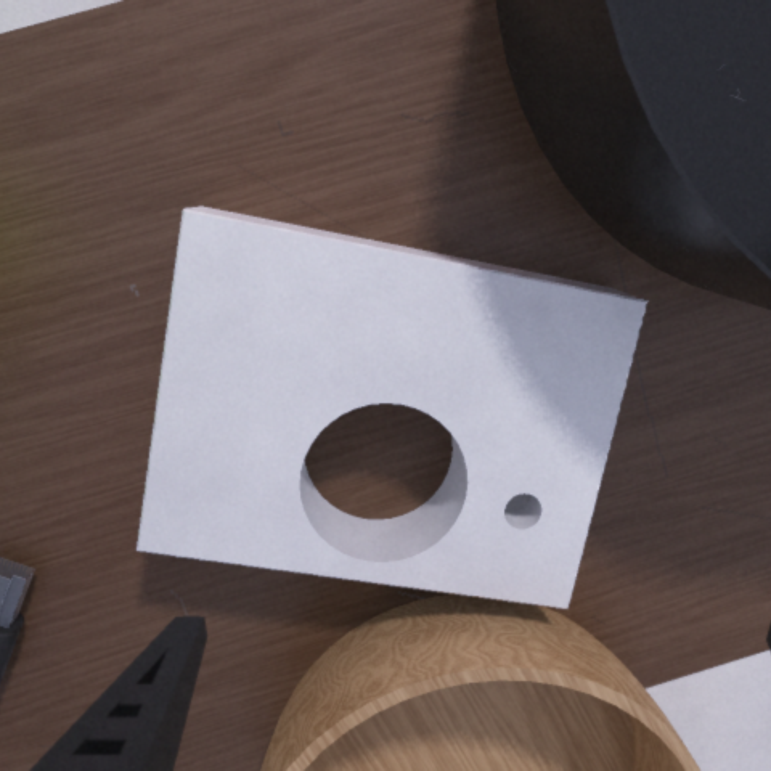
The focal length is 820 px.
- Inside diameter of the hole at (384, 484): 4.0 cm
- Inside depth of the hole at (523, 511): 1.2 cm
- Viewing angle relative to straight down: 14°
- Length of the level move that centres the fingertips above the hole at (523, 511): 2.6 cm
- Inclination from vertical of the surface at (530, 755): 90°
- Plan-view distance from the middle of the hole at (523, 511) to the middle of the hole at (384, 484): 3.5 cm
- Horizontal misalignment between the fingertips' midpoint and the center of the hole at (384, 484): 1.2 cm
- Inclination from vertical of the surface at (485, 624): 5°
